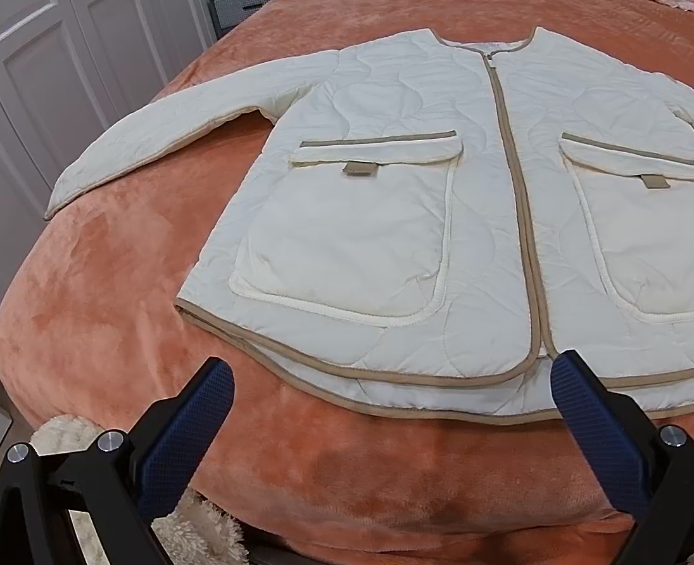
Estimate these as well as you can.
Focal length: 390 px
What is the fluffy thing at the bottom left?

It is a cream-coloured, fleecy piece of fabric.

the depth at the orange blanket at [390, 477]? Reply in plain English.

Looking through the camera, the orange blanket at [390, 477] is about 208 millimeters away.

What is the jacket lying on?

The jacket is lying on an orange blanket.

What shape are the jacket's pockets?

The pockets are roughly rectangular with rounded bottom corners.

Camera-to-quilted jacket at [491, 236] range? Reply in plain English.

In camera coordinates, the quilted jacket at [491, 236] has a depth of 268 millimeters.

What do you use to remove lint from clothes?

A lint roller

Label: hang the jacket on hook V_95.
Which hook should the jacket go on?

The jacket should go on hook V_95.

